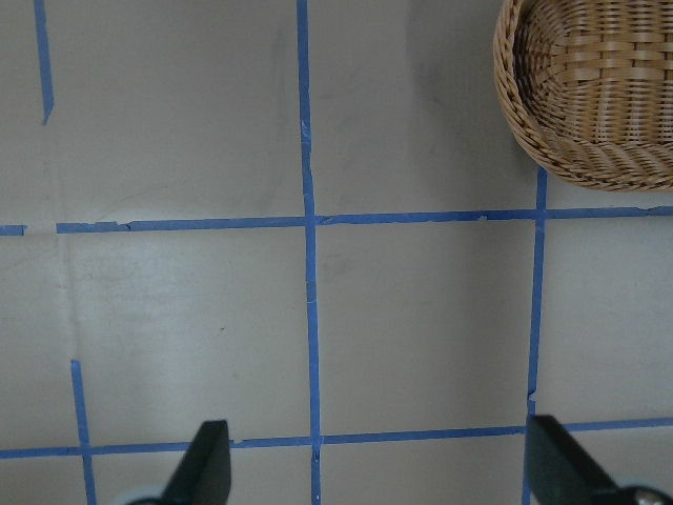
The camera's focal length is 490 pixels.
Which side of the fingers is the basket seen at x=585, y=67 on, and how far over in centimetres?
right by 22.2 centimetres

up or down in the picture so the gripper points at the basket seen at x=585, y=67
up

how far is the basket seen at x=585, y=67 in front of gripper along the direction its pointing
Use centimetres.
32.9 centimetres

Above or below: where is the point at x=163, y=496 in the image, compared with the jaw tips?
below

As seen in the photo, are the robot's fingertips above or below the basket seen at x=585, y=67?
below

